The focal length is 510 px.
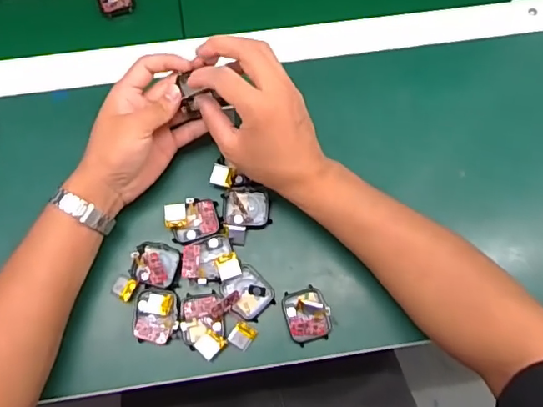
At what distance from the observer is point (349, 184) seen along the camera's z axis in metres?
0.428

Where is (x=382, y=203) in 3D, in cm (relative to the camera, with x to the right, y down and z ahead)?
(9.3, 0.0, 42.6)

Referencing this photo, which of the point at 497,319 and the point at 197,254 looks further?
the point at 197,254

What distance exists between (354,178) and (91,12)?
0.334 metres

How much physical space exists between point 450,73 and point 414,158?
0.096 metres

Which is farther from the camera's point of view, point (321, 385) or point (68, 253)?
point (321, 385)

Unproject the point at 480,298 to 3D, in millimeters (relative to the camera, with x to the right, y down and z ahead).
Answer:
(161, 73, 390)

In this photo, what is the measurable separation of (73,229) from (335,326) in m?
0.240

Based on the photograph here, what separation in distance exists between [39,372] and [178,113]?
24.6 centimetres

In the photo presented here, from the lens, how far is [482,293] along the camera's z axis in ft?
1.282

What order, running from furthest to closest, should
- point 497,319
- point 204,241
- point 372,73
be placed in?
point 372,73, point 204,241, point 497,319

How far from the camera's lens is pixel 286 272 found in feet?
1.531

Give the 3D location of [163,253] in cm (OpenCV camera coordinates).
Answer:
(-9.8, 4.6, 46.1)

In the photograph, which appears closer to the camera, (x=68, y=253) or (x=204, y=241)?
(x=68, y=253)

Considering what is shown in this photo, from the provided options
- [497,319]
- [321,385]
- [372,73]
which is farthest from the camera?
[321,385]

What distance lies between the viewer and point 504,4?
551mm

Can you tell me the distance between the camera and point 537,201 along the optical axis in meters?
0.487

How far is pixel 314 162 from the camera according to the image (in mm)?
423

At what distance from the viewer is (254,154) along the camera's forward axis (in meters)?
0.410

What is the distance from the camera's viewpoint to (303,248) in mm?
476

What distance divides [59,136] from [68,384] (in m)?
0.248

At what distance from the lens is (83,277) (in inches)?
17.31

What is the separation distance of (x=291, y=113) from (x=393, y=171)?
0.155 m
